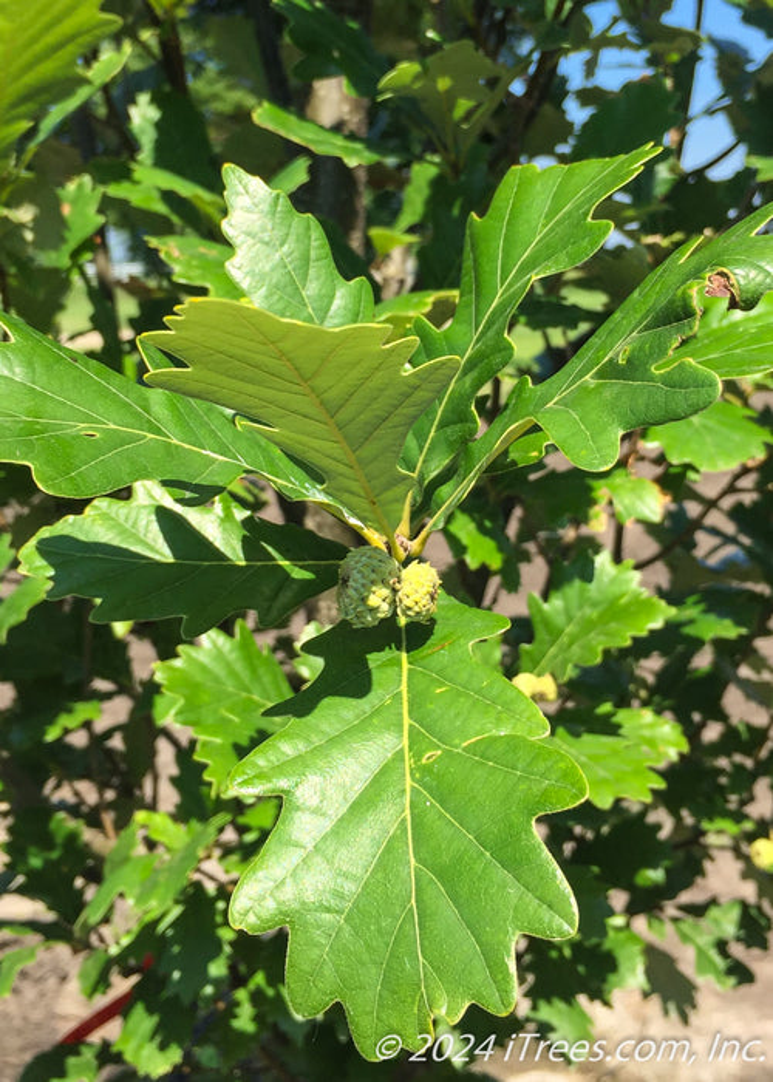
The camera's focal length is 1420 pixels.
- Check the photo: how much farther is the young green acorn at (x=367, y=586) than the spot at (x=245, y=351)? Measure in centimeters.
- about 6.2 centimeters
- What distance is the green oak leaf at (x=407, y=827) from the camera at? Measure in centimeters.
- about 33.4 centimeters
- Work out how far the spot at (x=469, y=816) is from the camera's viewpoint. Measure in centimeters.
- about 33.1 centimeters
